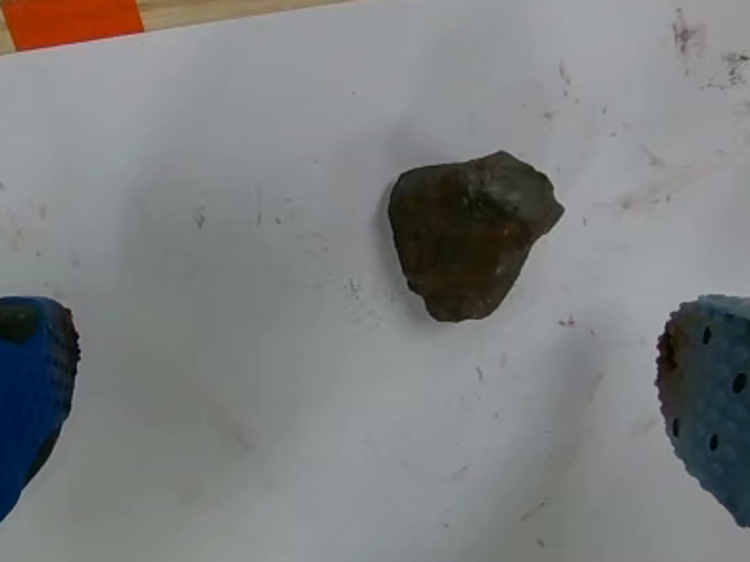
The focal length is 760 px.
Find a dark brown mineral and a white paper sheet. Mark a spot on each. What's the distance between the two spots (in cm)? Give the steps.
Dark brown mineral: at (472, 218), depth ≈ 11.0 cm
White paper sheet: at (333, 536), depth ≈ 15.3 cm
Difference across the image ≈ 6.1 cm
Depth difference = 15.3 − 11.0 = 4.3 cm
Total distance = √(difference across the image² + depth difference²) = √(6.1² + 4.3²) = 7.5 cm
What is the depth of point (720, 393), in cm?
9.1
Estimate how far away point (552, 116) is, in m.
0.123
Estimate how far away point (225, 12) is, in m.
0.115
